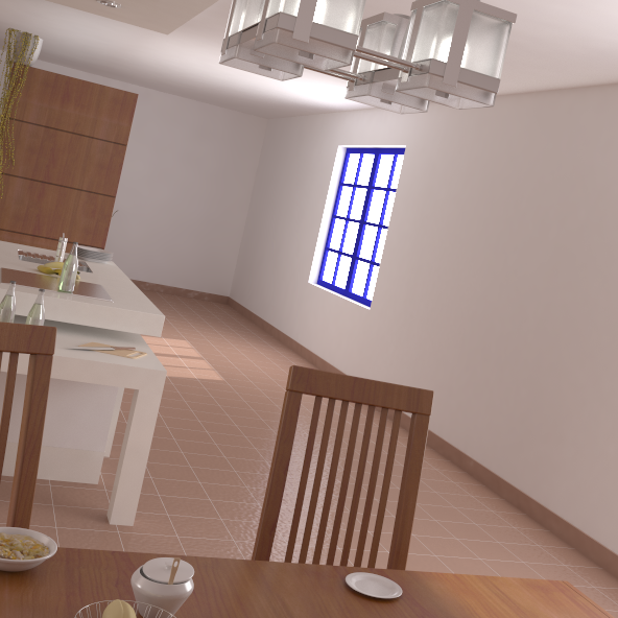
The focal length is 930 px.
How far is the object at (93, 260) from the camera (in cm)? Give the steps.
Edge pixels: (79, 259), (113, 256)
Physical size: about 22.0 cm
Size in the image = sqrt((113 - 79)^2 + (259 - 256)^2) = 34 px
Distance from the camera = focal length * physical size / size in the image = 930 * 22.0 / 34 = 601.8 cm
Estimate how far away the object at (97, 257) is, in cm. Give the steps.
Edge pixels: (78, 257), (113, 257)
Physical size: about 22.4 cm
Size in the image = 113 - 78 = 35 px
Distance from the camera = focal length * physical size / size in the image = 930 * 22.4 / 35 = 595.2 cm
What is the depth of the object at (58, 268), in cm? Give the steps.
Edge pixels: (38, 267), (79, 269)
Physical size: about 21.6 cm
Size in the image = sqrt((79 - 38)^2 + (269 - 267)^2) = 41 px
Distance from the camera = focal length * physical size / size in the image = 930 * 21.6 / 41 = 490.0 cm
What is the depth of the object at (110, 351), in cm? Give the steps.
Edge pixels: (76, 346), (145, 355)
Physical size: about 29.5 cm
Size in the image = sqrt((145 - 76)^2 + (355 - 346)^2) = 70 px
Distance from the camera = focal length * physical size / size in the image = 930 * 29.5 / 70 = 391.9 cm
